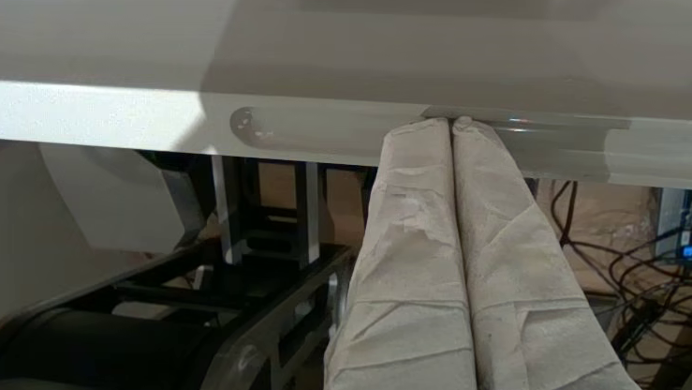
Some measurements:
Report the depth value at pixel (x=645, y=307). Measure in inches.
It's about 40.5 inches away.
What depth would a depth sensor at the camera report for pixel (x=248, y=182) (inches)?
Looks like 27.0 inches.
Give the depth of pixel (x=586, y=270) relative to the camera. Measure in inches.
Depth: 39.5 inches.
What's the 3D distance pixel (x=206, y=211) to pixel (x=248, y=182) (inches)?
Roughly 3.9 inches in a straight line.
